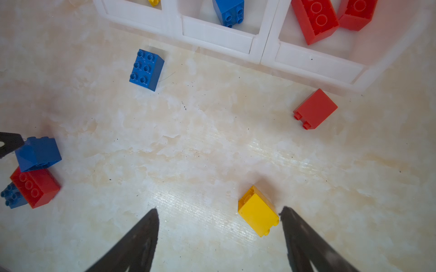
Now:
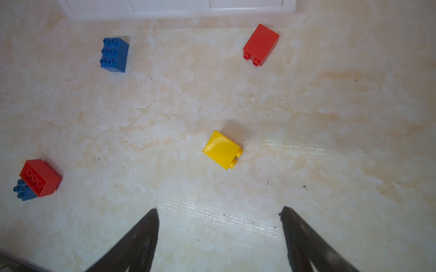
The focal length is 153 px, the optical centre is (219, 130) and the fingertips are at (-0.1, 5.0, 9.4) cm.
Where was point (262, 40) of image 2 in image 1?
[320, 107]
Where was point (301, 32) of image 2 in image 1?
[356, 106]
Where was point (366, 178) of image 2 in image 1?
[389, 267]
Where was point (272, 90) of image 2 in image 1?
[316, 157]
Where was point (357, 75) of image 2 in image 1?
[402, 166]
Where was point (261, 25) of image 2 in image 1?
[321, 91]
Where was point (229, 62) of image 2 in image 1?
[275, 114]
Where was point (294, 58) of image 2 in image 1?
[344, 131]
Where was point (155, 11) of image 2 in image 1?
[209, 42]
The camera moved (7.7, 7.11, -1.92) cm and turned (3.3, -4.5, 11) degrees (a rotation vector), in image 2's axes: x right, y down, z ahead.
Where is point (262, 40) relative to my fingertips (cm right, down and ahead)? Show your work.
Same point in image 1: (320, 107)
Lens distortion: small
With the camera's turn undone = (320, 107) rotated by (-3.3, 4.5, -11) degrees = (331, 94)
Parallax in x = 331 - 262 = 69 px
Pixels from centre = 331 - 219 = 112 px
Depth = (focal length * move right - pixels from centre * move ahead) / parallax = (153 * 7.7 - 112 * (-1.92)) / 69 = (1178.1 - (-215.04)) / 69 = 1393.14 / 69 = 20.2 cm
Right of the camera ~ 5.7 cm
Down from the camera ~ -11.1 cm
Offset = (right, down, depth) - fingertips = (5.7, -11.1, 20.2) - (-0.1, 5.0, 9.4) = (5.8, -16.1, 10.8) cm
Between the fingers? no
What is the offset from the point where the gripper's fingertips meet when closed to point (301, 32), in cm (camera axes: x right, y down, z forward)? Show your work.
Same point in image 1: (356, 106)
Lens distortion: small
With the camera's turn undone = (356, 106) rotated by (-3.3, 4.5, -11) degrees = (370, 85)
Parallax in x = 370 - 301 = 69 px
Pixels from centre = 370 - 219 = 151 px
Depth = (focal length * move right - pixels from centre * move ahead) / parallax = (153 * 7.7 - 151 * (-1.92)) / 69 = (1178.1 - (-289.92)) / 69 = 1468.02 / 69 = 21.3 cm
Right of the camera ~ 11.3 cm
Down from the camera ~ -12.7 cm
Offset = (right, down, depth) - fingertips = (11.3, -12.7, 21.3) - (-0.1, 5.0, 9.4) = (11.4, -17.7, 11.9) cm
Between the fingers? no
